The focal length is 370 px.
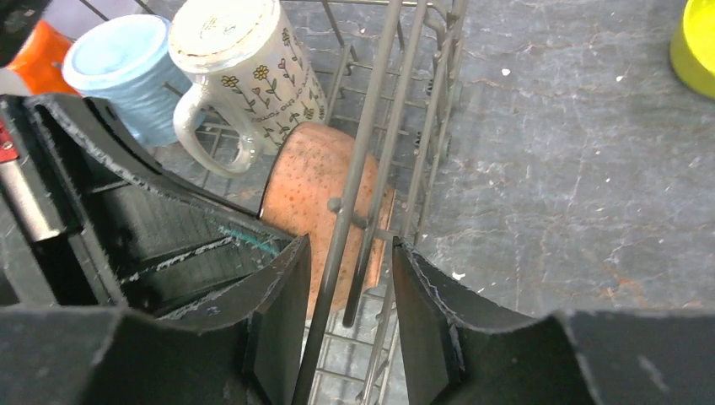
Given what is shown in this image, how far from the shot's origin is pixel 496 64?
0.358 metres

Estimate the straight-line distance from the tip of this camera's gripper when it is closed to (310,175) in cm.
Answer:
5.5

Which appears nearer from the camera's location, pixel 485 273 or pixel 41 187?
pixel 41 187

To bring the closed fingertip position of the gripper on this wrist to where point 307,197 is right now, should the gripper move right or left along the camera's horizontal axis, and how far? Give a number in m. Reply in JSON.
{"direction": "left", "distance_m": 0.023}

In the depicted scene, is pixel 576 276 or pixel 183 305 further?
pixel 576 276

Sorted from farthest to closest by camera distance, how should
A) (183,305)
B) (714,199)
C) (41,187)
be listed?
1. (714,199)
2. (183,305)
3. (41,187)

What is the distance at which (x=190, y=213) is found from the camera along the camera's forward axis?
0.162 metres

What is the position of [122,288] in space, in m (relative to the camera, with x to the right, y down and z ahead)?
(-0.095, 0.034, 0.148)

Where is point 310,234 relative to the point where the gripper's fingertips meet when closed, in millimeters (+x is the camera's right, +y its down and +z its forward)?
(-21, -2, 33)

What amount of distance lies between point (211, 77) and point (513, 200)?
10.50 inches

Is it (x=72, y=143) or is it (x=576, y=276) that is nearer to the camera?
(x=72, y=143)

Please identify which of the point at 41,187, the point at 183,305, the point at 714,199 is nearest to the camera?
the point at 41,187

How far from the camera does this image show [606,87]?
13.02 inches

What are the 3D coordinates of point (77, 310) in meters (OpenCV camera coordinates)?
(-0.027, 0.010, 0.035)

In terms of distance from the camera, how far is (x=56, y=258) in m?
0.136

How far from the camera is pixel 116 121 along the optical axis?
0.170 meters

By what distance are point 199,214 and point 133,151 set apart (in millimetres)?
42

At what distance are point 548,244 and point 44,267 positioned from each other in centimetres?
33.8

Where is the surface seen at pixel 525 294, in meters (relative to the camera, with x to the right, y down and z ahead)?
(0.147, 0.078, 0.314)

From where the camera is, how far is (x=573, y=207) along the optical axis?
0.318m

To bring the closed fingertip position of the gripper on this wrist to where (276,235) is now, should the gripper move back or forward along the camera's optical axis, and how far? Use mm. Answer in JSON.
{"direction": "forward", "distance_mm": 27}

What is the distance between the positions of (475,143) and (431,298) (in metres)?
0.293

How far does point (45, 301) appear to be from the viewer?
13.1 cm

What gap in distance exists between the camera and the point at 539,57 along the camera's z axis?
35.0cm

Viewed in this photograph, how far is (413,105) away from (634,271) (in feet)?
0.789

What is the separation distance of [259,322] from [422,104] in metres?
0.331

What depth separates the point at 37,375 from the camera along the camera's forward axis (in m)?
0.031
